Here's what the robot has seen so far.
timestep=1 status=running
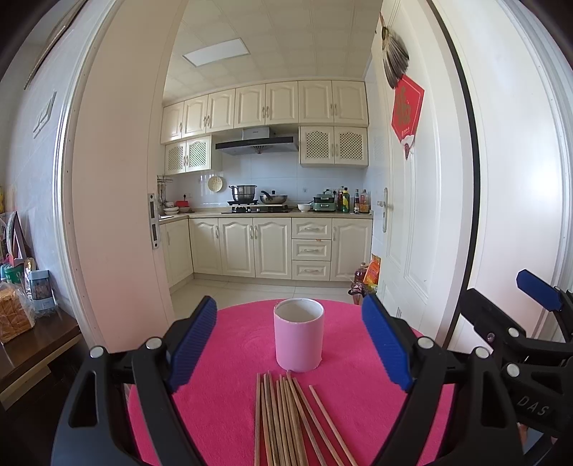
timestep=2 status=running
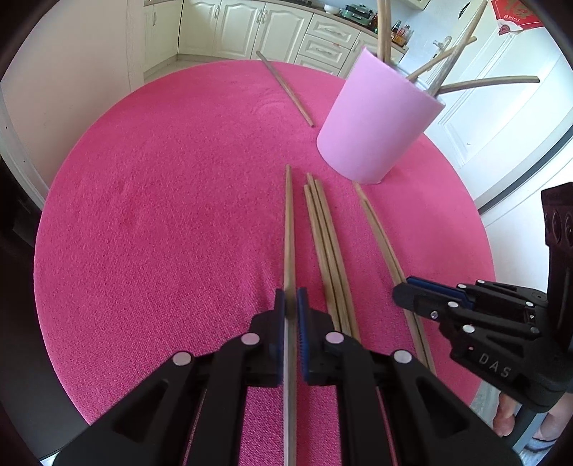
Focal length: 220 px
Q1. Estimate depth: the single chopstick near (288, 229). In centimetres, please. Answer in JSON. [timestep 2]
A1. {"answer_cm": 14.8}

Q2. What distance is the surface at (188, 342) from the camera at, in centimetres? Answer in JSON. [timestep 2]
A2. {"answer_cm": 10.2}

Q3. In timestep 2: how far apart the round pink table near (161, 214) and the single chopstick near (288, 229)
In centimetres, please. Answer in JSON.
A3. {"answer_cm": 8.7}

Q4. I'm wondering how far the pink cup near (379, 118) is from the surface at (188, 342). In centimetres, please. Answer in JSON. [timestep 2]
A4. {"answer_cm": 19.1}

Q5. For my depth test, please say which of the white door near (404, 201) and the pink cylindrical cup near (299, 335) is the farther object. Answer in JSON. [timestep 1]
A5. {"answer": "white door"}

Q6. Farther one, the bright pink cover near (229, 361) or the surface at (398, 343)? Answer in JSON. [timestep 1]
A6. {"answer": "bright pink cover near (229, 361)"}

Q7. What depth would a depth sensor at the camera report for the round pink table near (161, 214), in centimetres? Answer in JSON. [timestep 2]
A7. {"answer_cm": 12.8}

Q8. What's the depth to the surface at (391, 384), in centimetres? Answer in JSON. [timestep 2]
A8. {"answer_cm": 6.0}

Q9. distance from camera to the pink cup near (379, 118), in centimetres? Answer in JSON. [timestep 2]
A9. {"answer_cm": 13.4}

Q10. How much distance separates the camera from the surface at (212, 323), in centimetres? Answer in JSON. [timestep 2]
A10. {"answer_cm": 11.1}

